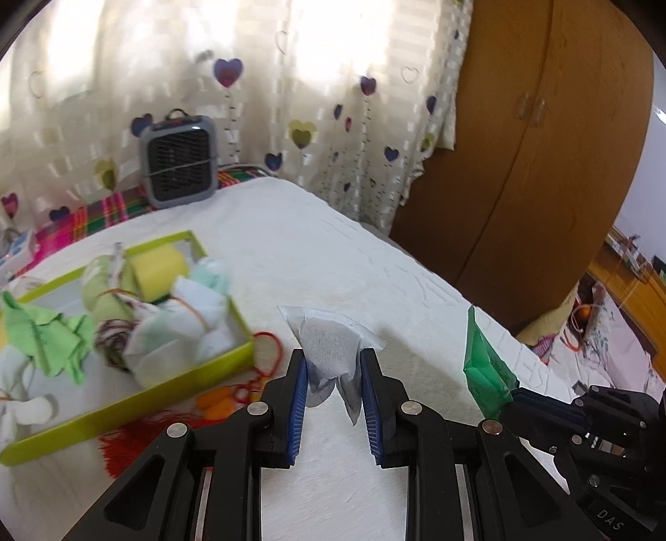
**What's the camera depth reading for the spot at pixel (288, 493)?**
11.9 centimetres

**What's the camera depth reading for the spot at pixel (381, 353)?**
21.4 centimetres

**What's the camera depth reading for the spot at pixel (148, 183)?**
30.2 centimetres

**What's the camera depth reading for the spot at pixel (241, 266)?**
26.5 centimetres

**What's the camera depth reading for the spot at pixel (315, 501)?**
11.8 centimetres

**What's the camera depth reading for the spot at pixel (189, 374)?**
13.5 centimetres

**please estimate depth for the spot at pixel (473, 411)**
18.0 centimetres

